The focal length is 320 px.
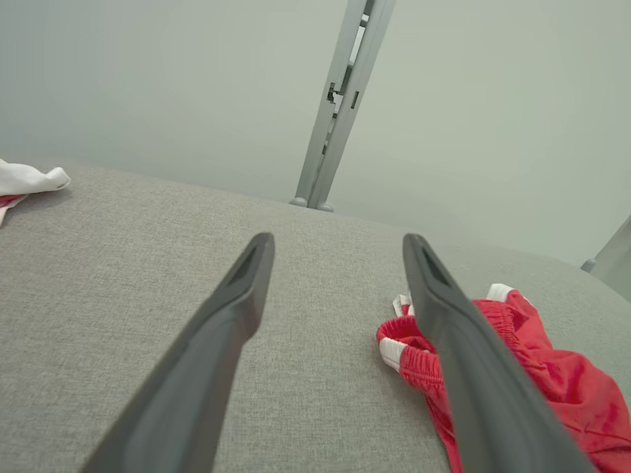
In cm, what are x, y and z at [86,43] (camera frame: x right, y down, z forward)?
(-38.9, -32.9, 52.8)

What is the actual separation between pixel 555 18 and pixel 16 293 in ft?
3.019

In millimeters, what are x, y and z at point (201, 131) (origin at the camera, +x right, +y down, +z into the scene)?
(-226, -210, 634)

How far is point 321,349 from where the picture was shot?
0.787 feet

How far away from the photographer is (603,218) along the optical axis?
918mm

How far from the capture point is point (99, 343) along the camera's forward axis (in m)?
0.200

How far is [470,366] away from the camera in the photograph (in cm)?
6.5

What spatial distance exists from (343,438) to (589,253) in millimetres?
1196

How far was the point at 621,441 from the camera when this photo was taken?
7.37 inches

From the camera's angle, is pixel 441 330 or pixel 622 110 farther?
pixel 622 110

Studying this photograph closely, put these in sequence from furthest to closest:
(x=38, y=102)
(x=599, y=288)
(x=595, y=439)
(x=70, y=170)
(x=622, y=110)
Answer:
(x=622, y=110)
(x=38, y=102)
(x=599, y=288)
(x=70, y=170)
(x=595, y=439)

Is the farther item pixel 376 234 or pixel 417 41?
pixel 417 41

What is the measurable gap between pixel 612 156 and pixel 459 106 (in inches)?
20.03

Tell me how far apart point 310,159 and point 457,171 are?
364mm

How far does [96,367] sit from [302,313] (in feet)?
0.458

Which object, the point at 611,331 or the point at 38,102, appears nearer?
the point at 611,331

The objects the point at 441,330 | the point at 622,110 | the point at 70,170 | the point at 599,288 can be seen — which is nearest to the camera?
the point at 441,330

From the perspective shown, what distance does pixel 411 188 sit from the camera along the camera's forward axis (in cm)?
77.3

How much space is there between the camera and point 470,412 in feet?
0.200

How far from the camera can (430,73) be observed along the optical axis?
62.6 cm

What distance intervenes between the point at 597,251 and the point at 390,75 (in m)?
0.944

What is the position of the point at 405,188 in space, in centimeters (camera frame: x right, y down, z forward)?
(22.0, -11.7, 77.0)

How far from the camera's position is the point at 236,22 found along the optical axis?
53.9cm
